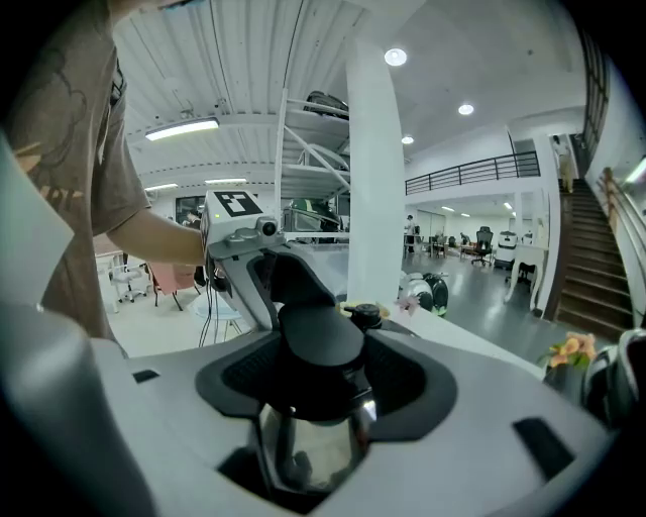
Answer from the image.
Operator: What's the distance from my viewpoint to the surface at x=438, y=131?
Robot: 3.95 meters
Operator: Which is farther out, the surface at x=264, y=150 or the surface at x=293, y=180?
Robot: the surface at x=264, y=150
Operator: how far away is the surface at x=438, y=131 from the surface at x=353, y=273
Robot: 7.06 meters
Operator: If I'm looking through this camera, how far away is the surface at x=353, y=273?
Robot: 0.91 meters
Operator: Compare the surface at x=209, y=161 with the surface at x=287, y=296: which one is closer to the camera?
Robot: the surface at x=287, y=296
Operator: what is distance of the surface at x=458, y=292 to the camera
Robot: 1.72 meters
